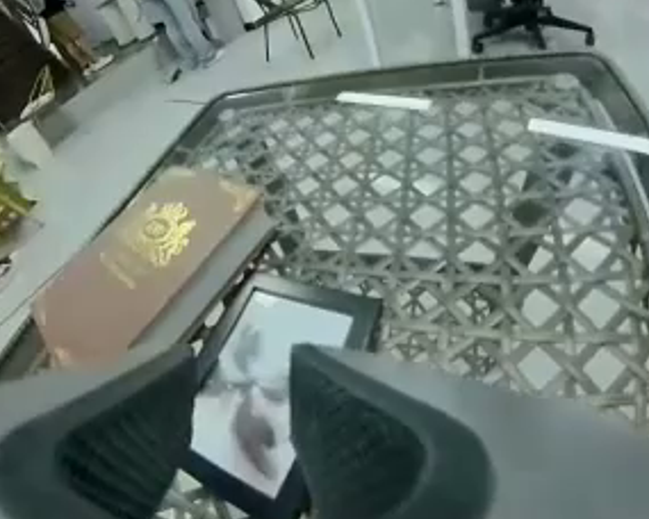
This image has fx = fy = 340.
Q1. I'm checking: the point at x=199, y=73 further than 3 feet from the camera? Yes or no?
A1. Yes

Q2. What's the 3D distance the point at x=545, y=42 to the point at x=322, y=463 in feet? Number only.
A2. 7

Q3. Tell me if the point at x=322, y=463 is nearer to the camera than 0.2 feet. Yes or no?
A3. No

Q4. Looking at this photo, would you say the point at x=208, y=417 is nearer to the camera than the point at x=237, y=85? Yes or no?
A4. Yes

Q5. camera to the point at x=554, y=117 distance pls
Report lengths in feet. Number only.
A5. 1

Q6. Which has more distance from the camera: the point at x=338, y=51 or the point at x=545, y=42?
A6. point at x=338, y=51

